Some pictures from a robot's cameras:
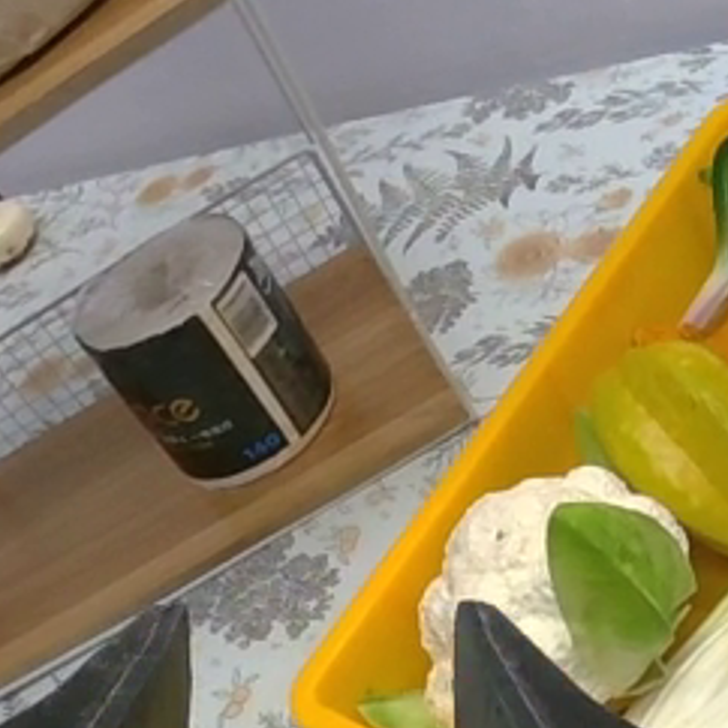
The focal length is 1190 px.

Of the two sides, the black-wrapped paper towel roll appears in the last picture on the left.
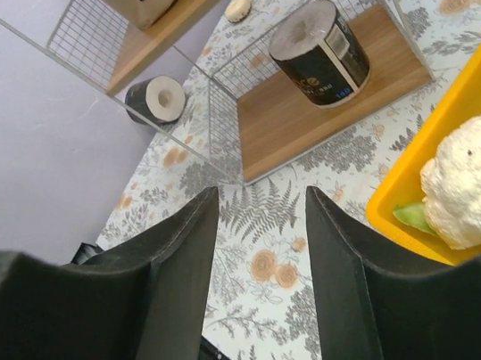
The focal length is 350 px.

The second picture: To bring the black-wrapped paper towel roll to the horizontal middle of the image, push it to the left.
